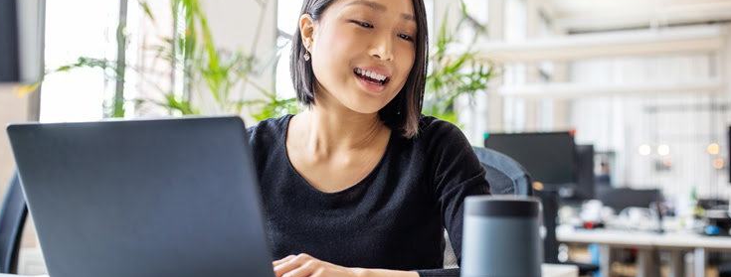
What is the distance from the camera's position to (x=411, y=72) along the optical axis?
120 centimetres

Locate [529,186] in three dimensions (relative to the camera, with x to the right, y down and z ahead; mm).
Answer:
(388, 113, 1647)

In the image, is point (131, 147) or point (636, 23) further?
point (636, 23)

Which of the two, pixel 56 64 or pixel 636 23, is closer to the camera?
pixel 56 64

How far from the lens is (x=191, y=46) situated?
2.70m

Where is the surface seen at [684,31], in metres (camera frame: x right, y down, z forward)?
(2.01, -0.68, 4.39)

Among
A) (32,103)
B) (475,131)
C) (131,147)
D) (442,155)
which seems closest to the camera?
(131,147)

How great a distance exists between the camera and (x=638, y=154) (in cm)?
1203

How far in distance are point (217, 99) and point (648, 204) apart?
17.6 ft

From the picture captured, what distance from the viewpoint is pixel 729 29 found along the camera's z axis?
1159 centimetres

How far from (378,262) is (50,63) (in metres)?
2.80

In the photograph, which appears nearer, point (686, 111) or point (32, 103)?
point (32, 103)

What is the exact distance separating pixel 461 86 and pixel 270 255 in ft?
8.26

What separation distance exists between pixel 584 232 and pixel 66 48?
120 inches

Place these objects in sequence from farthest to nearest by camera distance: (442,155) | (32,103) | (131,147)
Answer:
(32,103)
(442,155)
(131,147)

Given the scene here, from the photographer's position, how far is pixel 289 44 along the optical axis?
1.32 meters

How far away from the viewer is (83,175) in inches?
27.6

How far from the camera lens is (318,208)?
3.77 ft

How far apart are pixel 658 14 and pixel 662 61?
5.23 ft

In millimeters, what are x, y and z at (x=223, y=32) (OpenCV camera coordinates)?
(-990, -741, 4839)

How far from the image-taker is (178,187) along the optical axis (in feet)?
2.11

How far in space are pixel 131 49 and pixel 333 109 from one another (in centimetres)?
304

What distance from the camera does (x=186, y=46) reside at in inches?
106
